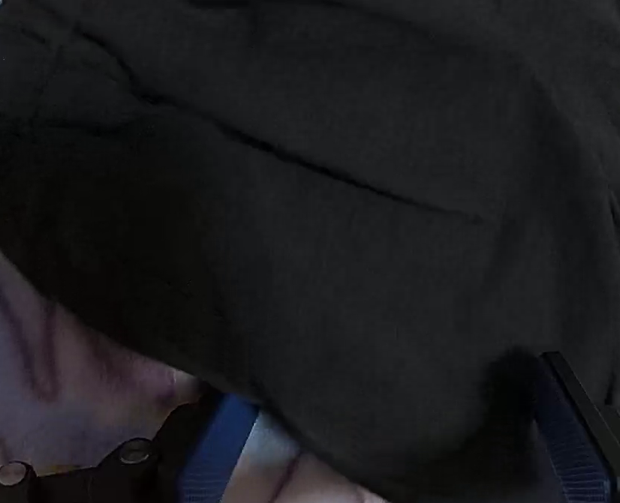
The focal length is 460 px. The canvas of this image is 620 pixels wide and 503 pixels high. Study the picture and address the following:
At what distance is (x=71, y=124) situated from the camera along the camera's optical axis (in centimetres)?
9.9

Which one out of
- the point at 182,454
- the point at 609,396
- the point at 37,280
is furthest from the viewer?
the point at 609,396

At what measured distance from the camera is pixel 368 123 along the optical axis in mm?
111

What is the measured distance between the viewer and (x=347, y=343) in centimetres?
10.8

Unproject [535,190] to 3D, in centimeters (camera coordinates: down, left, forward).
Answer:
(-1.8, -6.4, 12.1)

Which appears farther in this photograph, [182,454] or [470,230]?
[470,230]

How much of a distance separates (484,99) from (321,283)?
6.8 centimetres

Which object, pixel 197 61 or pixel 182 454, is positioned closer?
pixel 182 454

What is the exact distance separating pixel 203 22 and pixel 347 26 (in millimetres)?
37

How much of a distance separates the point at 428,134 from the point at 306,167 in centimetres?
3.3

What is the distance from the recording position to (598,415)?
7.7cm

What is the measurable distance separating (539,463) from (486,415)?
0.093 feet

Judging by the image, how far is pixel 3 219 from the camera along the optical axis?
9.5 centimetres

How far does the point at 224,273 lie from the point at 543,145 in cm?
9.6

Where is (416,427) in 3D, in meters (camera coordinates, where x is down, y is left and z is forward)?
(0.046, -0.026, 0.112)

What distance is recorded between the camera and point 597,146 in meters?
0.125

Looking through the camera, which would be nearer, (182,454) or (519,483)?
(182,454)

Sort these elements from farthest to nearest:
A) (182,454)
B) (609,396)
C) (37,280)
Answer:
(609,396)
(37,280)
(182,454)

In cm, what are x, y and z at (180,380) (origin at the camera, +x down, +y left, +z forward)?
(3.1, 3.2, 10.6)

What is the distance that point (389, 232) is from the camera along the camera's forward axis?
0.112 m

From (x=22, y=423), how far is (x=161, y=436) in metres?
0.050

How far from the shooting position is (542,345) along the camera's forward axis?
121 millimetres

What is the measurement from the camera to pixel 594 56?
12.5 centimetres
